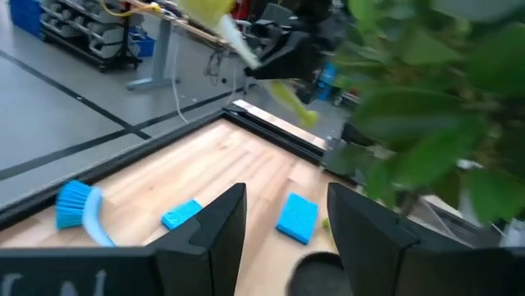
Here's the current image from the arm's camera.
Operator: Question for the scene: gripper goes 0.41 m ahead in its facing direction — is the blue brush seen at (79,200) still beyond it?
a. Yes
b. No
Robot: b
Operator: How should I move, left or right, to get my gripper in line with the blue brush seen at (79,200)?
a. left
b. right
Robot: a
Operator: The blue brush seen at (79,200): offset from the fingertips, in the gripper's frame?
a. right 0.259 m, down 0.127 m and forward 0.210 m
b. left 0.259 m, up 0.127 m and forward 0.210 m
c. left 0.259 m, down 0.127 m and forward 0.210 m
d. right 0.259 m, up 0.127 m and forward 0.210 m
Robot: c
